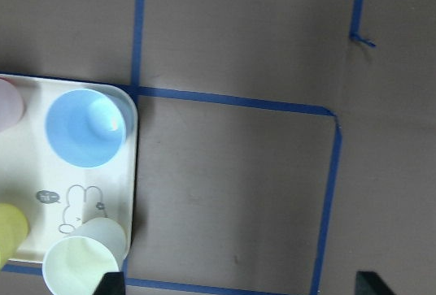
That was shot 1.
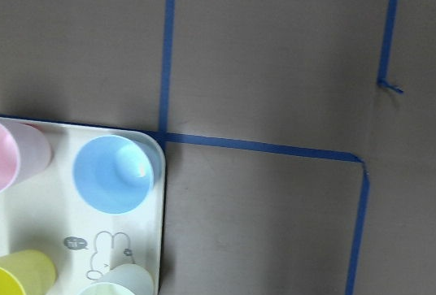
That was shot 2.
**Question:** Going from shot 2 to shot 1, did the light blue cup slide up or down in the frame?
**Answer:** Up.

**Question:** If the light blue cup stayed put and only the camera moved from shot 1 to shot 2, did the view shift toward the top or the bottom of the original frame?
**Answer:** The top.

